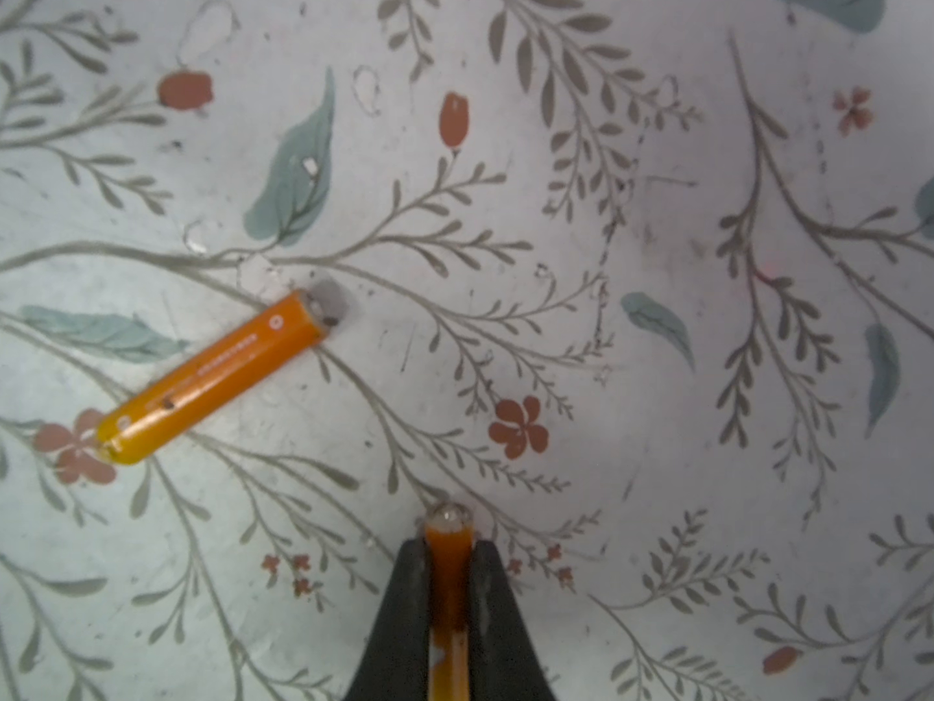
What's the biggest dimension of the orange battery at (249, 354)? It measures roughly 4.4 centimeters.
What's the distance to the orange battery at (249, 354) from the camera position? Around 7.8 centimeters.
